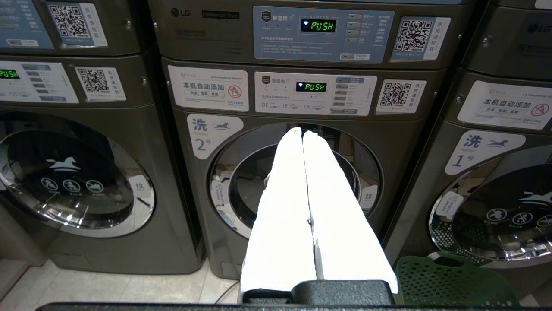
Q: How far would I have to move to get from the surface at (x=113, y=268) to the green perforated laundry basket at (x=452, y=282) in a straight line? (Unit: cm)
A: 139.1cm
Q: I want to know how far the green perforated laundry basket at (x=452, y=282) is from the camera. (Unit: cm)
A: 106.6cm
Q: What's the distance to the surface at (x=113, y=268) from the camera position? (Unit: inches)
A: 48.4in
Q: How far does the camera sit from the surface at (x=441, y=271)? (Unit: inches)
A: 41.1in
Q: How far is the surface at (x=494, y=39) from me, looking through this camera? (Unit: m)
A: 0.577m
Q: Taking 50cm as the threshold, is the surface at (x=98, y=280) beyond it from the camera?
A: yes
